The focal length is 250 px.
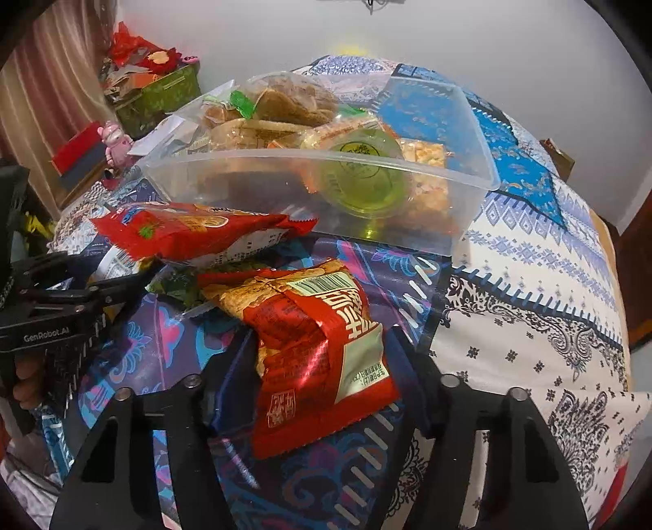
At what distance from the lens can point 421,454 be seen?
0.088 metres

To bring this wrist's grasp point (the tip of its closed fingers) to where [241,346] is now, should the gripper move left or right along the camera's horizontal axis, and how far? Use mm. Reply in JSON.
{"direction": "left", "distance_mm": 31}

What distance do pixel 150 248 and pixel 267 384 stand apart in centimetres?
6.9

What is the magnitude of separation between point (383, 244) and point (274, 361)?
0.342ft

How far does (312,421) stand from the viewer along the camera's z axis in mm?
91

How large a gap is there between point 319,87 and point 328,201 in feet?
0.376

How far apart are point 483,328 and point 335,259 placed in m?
0.099

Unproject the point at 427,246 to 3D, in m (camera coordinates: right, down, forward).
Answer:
(0.072, -0.016, 0.157)

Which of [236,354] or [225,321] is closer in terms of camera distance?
[236,354]

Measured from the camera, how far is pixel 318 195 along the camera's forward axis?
0.146 metres

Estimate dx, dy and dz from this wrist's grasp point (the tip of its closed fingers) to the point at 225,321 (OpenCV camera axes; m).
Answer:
(-0.055, -0.007, 0.008)

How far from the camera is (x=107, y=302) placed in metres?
0.123

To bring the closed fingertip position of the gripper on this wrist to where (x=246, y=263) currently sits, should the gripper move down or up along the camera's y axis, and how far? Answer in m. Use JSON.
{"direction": "up", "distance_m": 0.040}

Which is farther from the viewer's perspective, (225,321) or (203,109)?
(203,109)

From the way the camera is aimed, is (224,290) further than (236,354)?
Yes

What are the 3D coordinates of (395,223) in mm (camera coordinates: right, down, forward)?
(47, -29, 146)

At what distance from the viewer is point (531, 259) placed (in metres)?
0.144

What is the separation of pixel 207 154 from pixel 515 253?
232 millimetres

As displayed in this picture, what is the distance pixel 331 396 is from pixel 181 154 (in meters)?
0.228

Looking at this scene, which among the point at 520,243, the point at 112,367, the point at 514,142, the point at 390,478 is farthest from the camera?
the point at 514,142

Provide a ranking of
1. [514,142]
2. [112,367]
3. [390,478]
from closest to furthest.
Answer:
[390,478] < [112,367] < [514,142]

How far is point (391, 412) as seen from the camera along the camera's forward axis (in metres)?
0.102

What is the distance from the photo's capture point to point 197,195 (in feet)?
0.592

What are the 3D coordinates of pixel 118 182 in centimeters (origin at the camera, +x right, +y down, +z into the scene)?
(-34.7, -15.2, 31.5)

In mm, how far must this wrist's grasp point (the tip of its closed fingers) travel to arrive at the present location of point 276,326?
40

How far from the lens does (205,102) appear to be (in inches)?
6.47

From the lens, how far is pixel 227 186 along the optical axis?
6.35 inches
